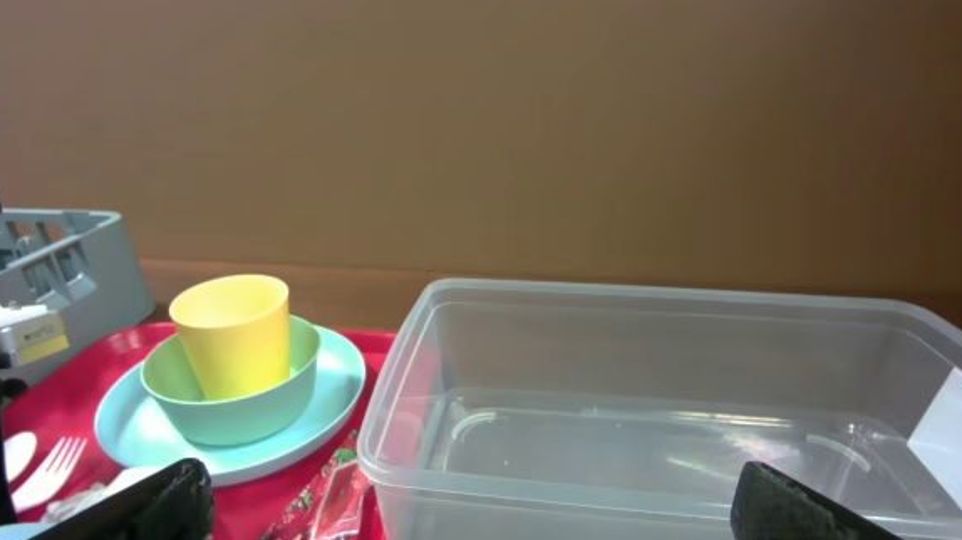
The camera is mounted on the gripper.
Drag the blue plate at (x=139, y=440) horizontally toward the nearest side edge of the frame. Which of its sides is at the back, right or left?
Answer:
right
Should the camera pan left to bring the yellow cup to the centre of the shot?
Answer:
yes
If a wipe transition reveals the image starting from the left edge, is the gripper revealed after or before the yellow cup?
Answer:
after
Which edge of the photo, right or left, is the blue plate at (x=139, y=440) farther from?
Answer:
right
